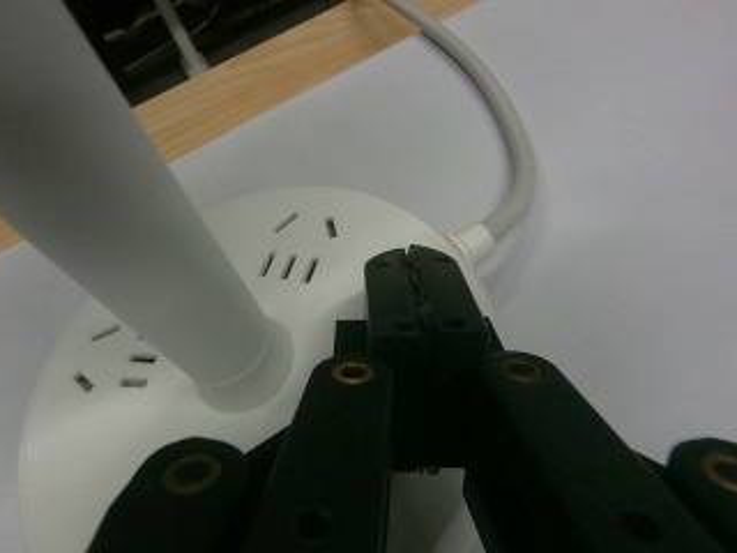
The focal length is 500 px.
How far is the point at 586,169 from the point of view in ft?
0.556

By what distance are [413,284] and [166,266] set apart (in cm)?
4.2

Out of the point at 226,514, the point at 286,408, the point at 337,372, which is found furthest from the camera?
the point at 286,408

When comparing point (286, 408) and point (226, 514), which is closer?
point (226, 514)

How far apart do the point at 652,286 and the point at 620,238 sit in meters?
0.018

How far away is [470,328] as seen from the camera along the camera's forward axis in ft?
0.248

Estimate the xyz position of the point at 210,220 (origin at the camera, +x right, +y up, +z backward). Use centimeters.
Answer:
(-4.7, 1.7, -14.7)

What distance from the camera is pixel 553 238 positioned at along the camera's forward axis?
0.156 metres

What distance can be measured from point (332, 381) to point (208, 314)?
0.099ft

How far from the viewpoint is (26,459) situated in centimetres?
11.4

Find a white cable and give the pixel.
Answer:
[523,150]

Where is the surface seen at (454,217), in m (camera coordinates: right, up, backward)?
(0.029, 0.020, -0.169)

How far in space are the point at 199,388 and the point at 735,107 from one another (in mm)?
192

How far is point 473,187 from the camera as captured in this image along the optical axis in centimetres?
17.5

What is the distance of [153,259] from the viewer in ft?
0.243

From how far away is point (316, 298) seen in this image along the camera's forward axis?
0.404 ft

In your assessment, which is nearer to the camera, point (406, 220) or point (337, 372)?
point (337, 372)

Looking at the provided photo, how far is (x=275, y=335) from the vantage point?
11.0cm
